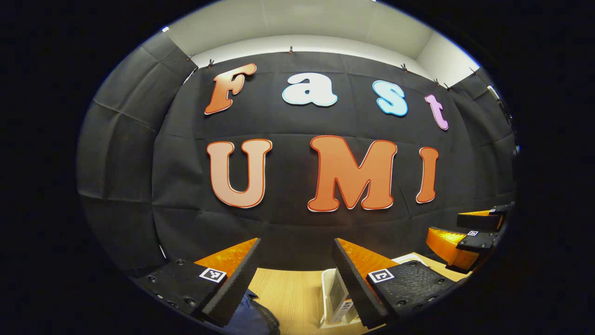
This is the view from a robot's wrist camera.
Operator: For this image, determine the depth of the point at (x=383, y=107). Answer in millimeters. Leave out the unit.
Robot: 539
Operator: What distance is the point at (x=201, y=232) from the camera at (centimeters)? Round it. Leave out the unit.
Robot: 59
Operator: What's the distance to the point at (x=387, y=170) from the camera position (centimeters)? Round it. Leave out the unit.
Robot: 53
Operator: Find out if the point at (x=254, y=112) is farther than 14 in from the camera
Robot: yep
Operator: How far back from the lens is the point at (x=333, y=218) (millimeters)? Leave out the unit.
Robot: 552
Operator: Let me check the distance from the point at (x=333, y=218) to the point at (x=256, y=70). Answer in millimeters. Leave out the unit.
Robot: 885
